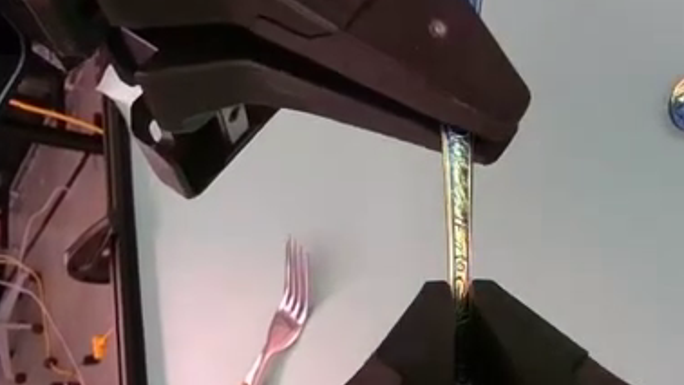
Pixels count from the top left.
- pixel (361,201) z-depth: 11.1 inches
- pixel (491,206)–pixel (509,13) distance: 3.1 inches
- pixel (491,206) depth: 8.7 inches
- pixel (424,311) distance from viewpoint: 3.5 inches
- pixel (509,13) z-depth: 9.0 inches
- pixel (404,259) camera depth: 10.0 inches
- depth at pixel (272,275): 13.1 inches
